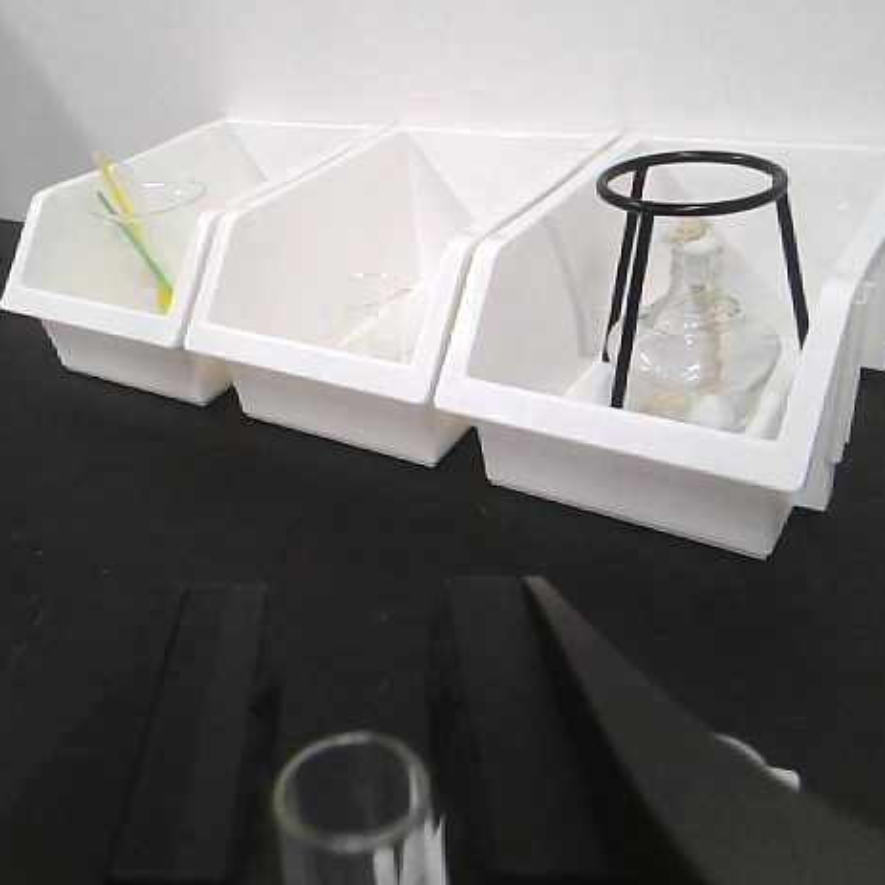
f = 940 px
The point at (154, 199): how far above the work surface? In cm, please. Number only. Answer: 8.4
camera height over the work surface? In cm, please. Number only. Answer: 27.4
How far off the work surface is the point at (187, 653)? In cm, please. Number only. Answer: 20.1
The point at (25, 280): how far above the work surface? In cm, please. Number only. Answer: 6.7
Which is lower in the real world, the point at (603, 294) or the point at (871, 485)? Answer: point at (871, 485)
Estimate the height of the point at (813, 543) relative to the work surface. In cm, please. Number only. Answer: 0.0
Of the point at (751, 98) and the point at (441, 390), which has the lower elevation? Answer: point at (441, 390)
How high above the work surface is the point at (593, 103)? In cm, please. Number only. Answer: 12.9
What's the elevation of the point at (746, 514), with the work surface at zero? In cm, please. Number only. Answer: 2.4
